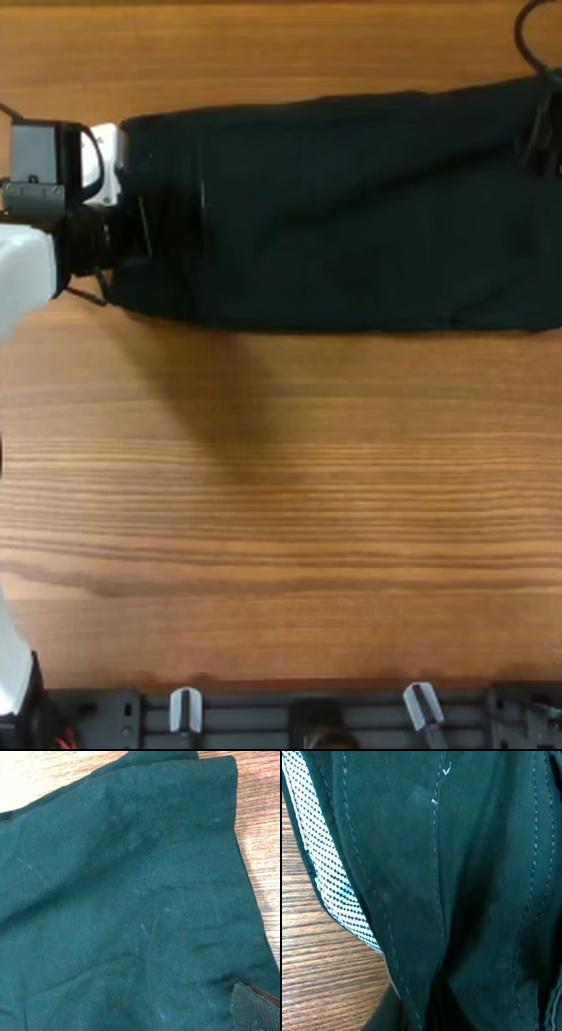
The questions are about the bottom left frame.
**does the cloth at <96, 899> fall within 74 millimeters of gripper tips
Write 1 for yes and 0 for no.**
0

